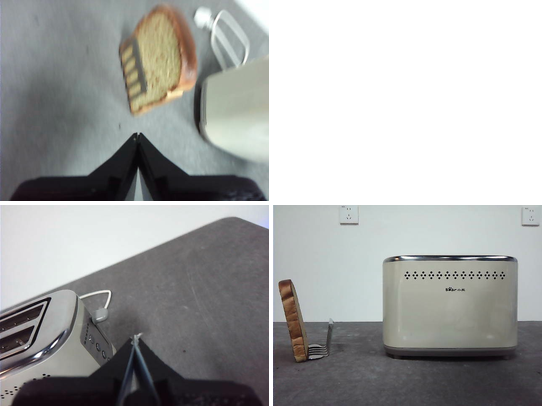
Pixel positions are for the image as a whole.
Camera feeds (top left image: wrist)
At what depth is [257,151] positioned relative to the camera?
363 millimetres

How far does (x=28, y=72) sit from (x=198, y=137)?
1.004 ft

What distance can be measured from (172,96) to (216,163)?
0.776ft

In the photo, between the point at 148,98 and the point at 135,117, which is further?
the point at 135,117

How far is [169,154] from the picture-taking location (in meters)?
0.319

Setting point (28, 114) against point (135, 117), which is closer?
point (28, 114)

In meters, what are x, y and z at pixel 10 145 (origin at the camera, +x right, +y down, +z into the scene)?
(-0.131, 0.046, 0.198)

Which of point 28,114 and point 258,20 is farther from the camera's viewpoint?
point 258,20

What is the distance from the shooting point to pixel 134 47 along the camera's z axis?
27.3 cm

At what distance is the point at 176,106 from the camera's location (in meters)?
0.361

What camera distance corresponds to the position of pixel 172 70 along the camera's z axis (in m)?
0.211

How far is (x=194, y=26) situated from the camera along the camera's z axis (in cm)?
48.5

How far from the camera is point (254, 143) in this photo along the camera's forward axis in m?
0.323

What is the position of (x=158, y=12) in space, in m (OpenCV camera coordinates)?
(0.024, -0.104, 0.225)

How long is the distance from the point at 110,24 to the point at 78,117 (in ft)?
0.561

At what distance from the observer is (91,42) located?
0.954 feet

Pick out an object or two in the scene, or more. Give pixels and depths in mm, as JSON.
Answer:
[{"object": "rack", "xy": [139, 66], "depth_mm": 264}]

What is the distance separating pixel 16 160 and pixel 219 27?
0.591 meters
